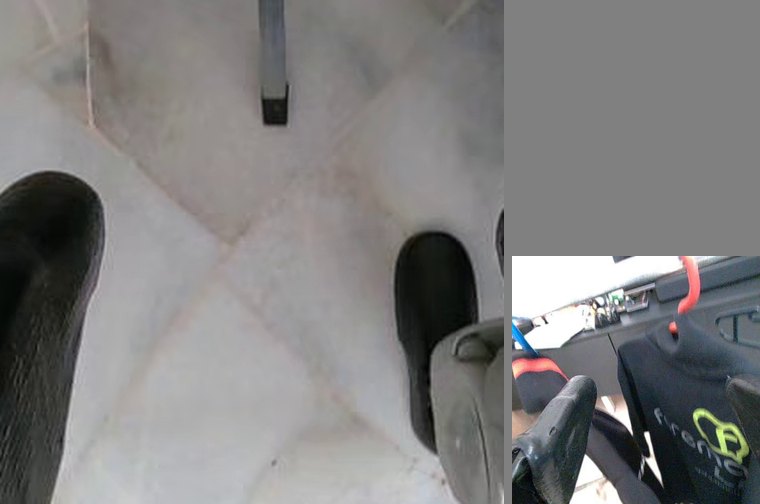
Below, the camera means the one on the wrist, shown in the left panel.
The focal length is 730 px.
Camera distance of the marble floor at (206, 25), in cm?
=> 64.0 centimeters
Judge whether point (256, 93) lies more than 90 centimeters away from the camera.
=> No
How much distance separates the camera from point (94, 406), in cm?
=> 67.0 centimeters
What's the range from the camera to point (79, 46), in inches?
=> 25.6 inches
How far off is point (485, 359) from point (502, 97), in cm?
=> 33.9 centimeters
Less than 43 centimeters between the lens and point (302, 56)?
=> No
